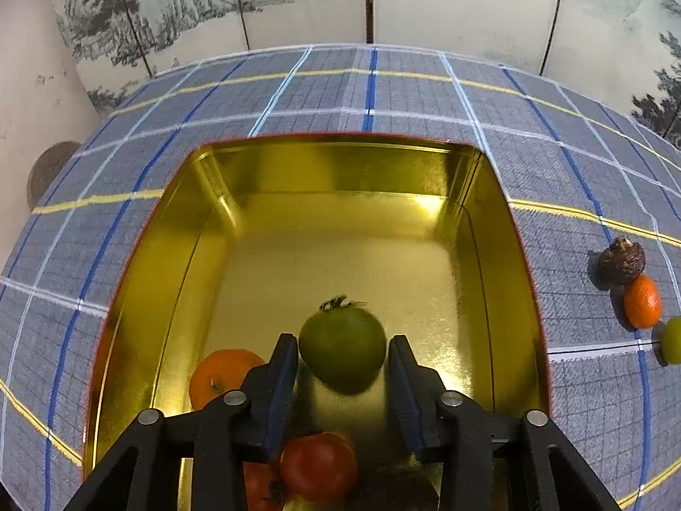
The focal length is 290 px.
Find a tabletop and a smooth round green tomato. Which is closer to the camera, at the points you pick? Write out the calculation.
Tabletop: pixel (388, 100), depth: about 26.3 cm
Smooth round green tomato: pixel (343, 352), depth: about 10.5 cm
Comparison: 10.5 < 26.3
Closer: smooth round green tomato
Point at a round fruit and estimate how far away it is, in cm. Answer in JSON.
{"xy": [388, 506], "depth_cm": 7.8}
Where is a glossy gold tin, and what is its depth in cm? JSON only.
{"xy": [254, 172], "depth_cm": 17.4}
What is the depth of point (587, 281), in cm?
14.8
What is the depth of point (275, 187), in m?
0.186
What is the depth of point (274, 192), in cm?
18.9
